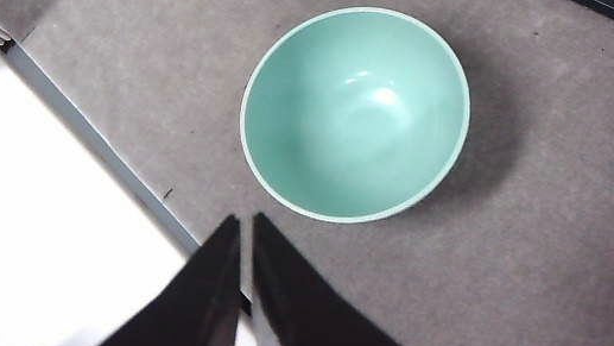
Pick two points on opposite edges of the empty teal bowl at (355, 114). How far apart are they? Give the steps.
Physical span: about 12.9 cm
Edge pixels: (240, 115), (469, 115)
Span in the image = 469 - 240 = 229 px
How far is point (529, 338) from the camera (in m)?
0.26
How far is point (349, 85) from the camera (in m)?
0.34
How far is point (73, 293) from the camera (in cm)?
36.5
